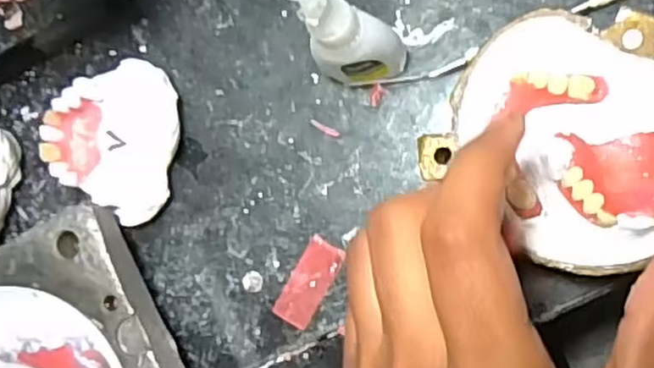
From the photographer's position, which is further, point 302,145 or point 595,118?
point 302,145

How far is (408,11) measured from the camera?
29.7 centimetres

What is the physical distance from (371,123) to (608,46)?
104 millimetres

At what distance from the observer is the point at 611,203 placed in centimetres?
23.8

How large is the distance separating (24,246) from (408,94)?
170 mm

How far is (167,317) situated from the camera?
320 millimetres

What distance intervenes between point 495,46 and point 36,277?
0.673ft

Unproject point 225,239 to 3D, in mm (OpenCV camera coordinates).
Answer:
(-44, 26, 317)

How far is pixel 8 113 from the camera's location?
0.352 m

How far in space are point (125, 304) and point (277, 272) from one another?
0.063 meters

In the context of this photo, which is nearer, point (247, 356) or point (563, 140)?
point (563, 140)

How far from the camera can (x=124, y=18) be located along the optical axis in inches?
13.30

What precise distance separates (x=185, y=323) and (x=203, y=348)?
0.56 inches

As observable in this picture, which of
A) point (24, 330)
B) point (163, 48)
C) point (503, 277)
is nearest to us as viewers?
point (503, 277)

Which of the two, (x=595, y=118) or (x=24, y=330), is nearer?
(x=595, y=118)

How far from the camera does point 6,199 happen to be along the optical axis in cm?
33.6

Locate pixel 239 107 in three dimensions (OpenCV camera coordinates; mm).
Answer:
(-37, -33, 318)

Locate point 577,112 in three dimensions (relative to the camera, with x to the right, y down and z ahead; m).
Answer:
(0.097, -0.028, 0.254)

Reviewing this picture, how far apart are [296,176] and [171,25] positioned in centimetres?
9.1

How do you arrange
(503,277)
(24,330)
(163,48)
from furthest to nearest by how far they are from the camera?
(163,48) > (24,330) > (503,277)

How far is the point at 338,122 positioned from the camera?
303 millimetres

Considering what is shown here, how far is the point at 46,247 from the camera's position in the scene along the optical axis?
29.5cm

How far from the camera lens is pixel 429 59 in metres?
0.295
